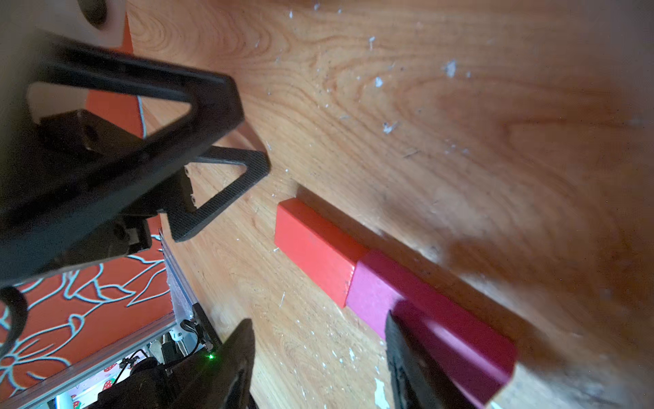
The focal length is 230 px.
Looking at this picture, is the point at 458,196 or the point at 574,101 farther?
the point at 458,196

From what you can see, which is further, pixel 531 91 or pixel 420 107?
pixel 420 107

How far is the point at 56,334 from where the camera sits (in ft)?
1.601

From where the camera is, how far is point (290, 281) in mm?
182

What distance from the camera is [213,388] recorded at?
63 mm

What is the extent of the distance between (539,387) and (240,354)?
105 millimetres

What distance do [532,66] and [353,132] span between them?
0.065m

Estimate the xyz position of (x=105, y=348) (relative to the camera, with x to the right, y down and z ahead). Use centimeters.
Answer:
(-55.0, 35.2, 58.6)

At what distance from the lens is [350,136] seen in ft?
0.375

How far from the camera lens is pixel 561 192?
6.7 cm

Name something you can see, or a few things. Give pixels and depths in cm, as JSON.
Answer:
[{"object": "red block", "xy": [314, 247], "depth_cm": 12.6}, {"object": "magenta block", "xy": [442, 305], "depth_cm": 9.1}]

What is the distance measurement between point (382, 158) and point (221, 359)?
9.3cm

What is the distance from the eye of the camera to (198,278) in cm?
38.0

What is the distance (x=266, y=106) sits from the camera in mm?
156

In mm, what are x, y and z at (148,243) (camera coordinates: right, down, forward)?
(-115, 27, 154)

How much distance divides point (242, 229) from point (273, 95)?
0.412 feet

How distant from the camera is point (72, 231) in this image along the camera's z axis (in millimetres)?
64

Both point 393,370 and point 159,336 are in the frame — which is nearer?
point 393,370
